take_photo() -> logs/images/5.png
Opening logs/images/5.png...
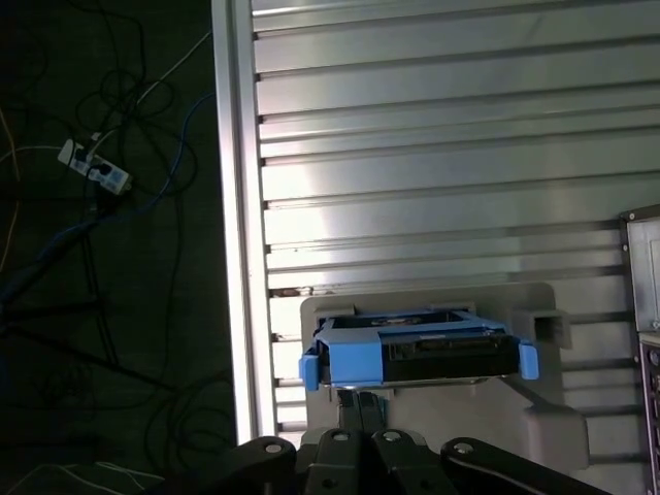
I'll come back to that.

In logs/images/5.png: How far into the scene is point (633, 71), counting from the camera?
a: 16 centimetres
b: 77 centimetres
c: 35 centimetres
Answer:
c
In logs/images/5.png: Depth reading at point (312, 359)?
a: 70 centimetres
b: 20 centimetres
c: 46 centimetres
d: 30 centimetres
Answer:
b
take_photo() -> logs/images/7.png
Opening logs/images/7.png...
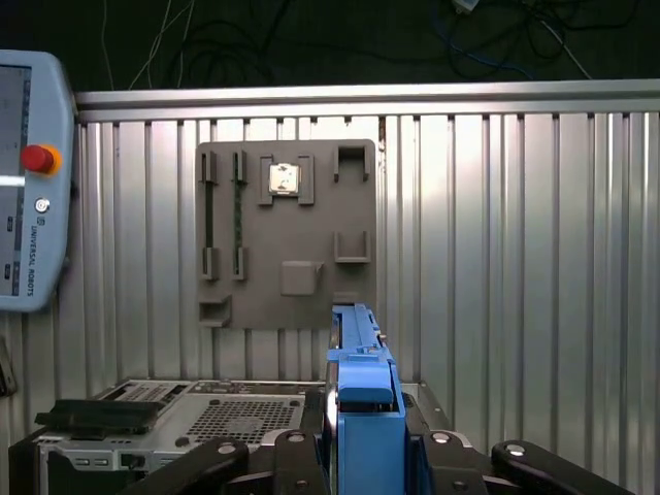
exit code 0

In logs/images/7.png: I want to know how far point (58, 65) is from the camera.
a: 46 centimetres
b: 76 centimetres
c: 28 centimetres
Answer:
a
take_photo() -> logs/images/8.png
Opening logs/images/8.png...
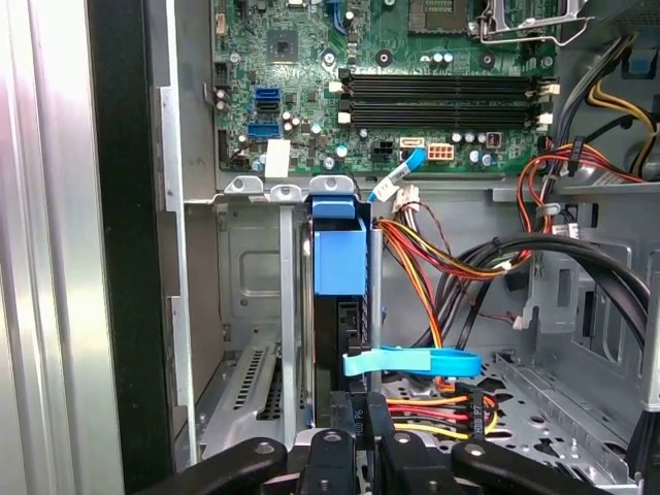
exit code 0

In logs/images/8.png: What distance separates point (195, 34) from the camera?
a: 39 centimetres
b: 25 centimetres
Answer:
b
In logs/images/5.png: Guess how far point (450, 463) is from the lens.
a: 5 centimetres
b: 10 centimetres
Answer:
b
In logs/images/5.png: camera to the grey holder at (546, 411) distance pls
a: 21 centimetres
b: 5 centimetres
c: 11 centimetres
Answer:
a
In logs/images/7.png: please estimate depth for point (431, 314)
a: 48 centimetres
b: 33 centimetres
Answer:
a
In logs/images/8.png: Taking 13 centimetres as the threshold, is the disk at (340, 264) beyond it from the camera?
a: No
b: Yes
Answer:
b
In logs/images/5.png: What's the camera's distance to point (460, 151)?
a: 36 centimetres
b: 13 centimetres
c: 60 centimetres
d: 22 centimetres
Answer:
a
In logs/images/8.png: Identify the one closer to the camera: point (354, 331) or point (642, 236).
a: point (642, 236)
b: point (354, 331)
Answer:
b
